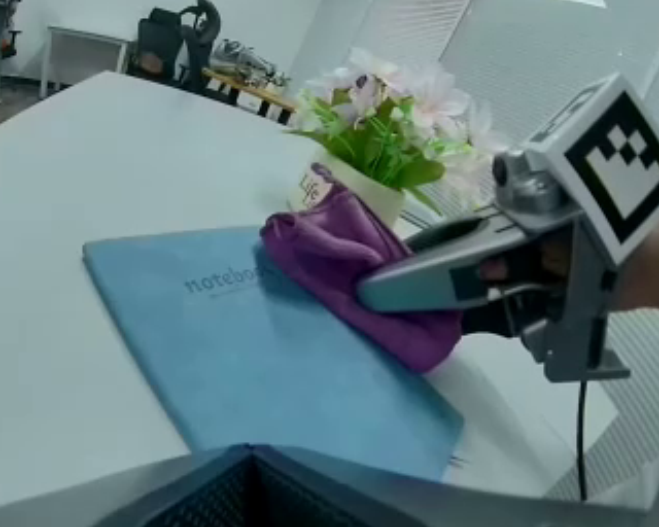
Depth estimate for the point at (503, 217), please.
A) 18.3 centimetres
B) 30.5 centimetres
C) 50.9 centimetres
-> A) 18.3 centimetres
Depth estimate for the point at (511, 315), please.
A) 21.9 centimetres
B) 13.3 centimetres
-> A) 21.9 centimetres
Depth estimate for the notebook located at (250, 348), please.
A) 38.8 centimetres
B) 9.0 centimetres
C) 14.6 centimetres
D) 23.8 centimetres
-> C) 14.6 centimetres
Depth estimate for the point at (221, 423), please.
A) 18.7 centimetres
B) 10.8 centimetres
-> B) 10.8 centimetres
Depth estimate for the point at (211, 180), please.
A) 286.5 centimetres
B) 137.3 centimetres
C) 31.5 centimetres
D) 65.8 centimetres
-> C) 31.5 centimetres
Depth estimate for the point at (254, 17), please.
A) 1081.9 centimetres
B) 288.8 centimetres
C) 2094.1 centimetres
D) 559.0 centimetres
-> B) 288.8 centimetres
